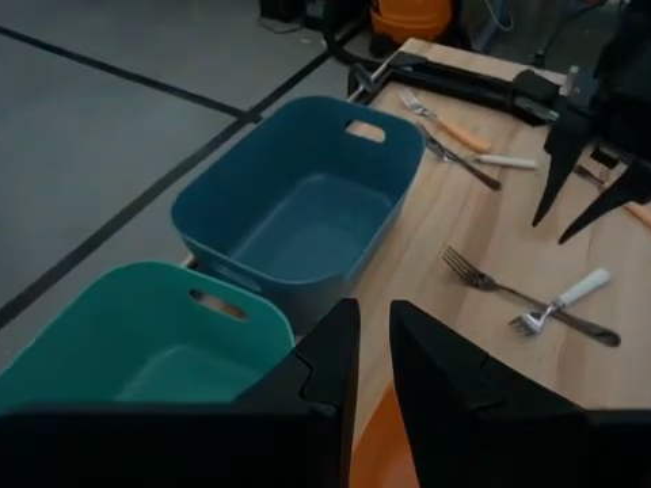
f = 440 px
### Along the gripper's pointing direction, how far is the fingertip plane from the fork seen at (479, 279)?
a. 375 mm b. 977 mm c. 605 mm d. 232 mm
a. 375 mm

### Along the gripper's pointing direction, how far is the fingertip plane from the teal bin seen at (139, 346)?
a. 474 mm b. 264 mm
b. 264 mm

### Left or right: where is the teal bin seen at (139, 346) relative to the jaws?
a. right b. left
b. left

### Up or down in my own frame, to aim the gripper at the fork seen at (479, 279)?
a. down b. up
a. down

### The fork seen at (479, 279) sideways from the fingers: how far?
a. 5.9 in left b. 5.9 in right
b. 5.9 in right

